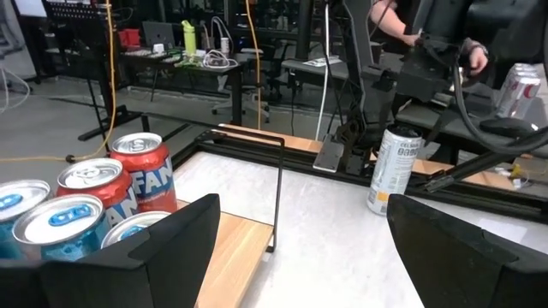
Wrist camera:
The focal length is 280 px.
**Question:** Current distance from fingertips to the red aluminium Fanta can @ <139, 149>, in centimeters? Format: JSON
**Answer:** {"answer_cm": 25.3}

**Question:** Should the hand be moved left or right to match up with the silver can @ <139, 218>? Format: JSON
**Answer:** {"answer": "left"}

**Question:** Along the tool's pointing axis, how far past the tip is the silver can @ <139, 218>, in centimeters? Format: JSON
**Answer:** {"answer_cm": 6.8}

